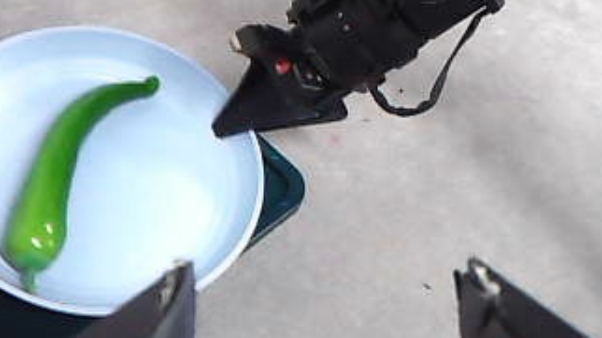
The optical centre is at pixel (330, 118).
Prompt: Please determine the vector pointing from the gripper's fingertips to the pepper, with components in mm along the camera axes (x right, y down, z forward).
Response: (-164, 5, 393)

